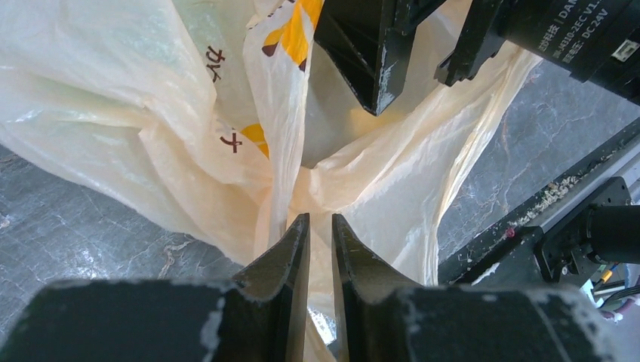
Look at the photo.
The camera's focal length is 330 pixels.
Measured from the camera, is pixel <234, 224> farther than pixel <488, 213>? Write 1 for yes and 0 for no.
0
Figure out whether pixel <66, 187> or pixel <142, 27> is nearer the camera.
pixel <142, 27>
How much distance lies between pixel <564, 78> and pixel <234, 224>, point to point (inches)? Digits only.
17.2
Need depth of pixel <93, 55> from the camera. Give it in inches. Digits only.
5.9
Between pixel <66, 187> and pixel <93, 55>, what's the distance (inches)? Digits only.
3.1
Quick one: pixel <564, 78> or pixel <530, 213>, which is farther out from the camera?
pixel <564, 78>
